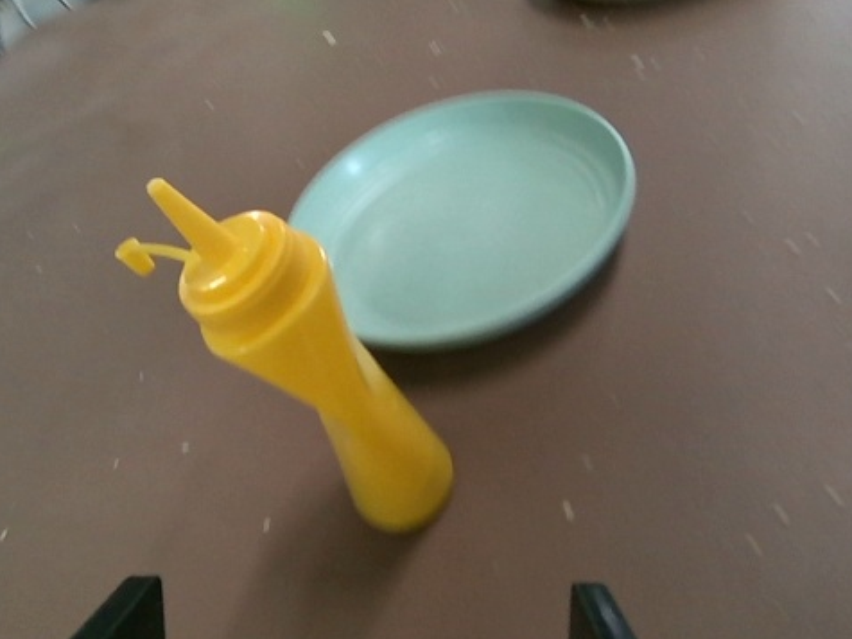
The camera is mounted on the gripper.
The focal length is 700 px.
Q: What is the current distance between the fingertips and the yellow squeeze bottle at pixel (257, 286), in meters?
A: 0.083 meters.
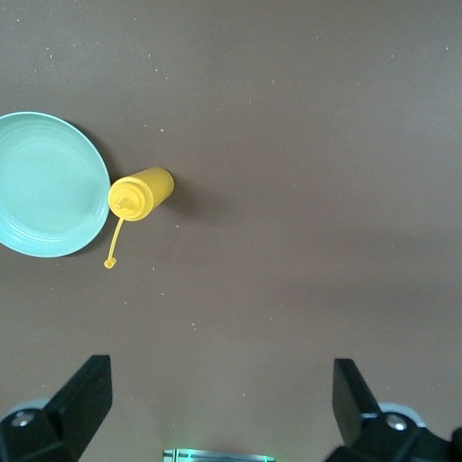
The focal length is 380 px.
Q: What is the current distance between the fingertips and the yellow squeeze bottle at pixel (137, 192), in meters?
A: 0.264 meters.
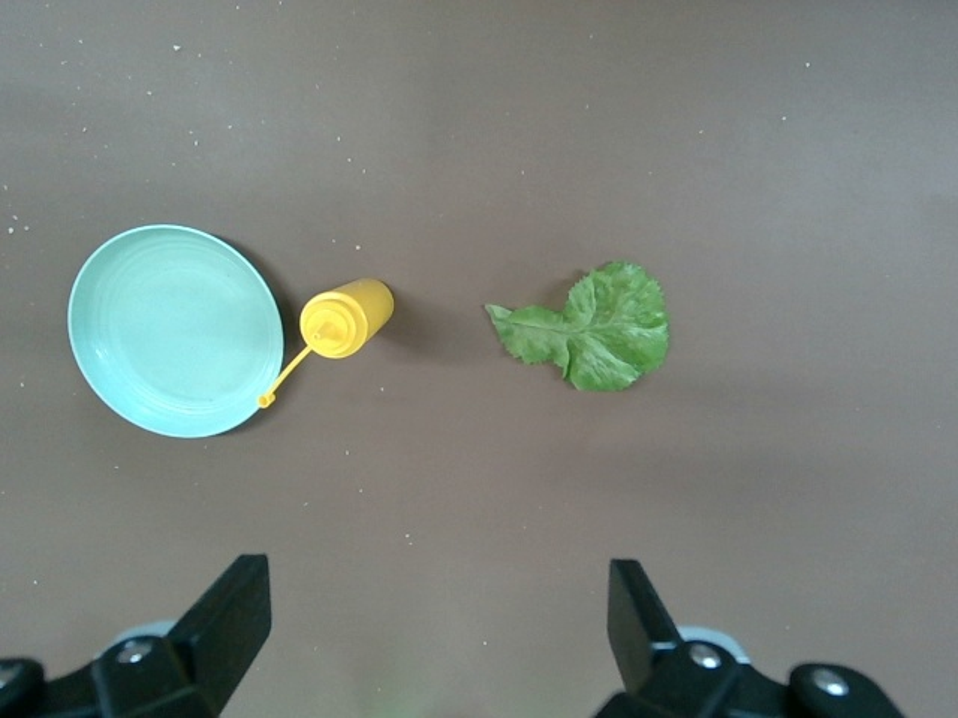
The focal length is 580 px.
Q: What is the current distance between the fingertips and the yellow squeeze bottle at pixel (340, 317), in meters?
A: 0.262 meters.
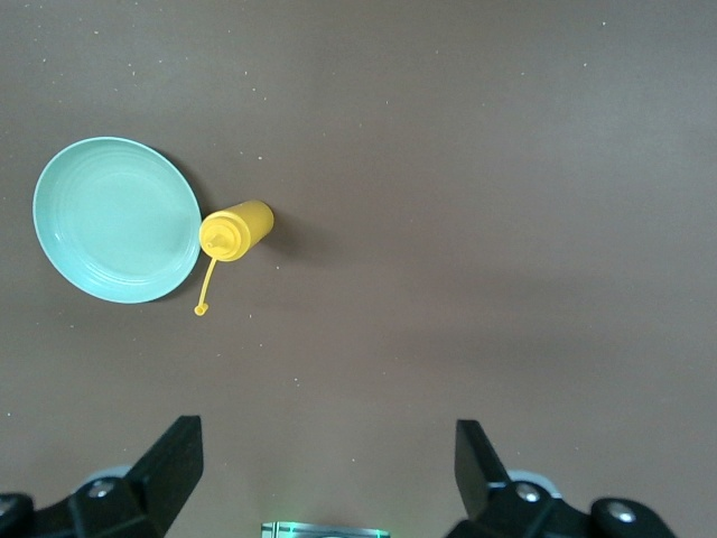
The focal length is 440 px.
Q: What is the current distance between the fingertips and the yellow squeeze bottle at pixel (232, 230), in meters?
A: 0.266 meters.
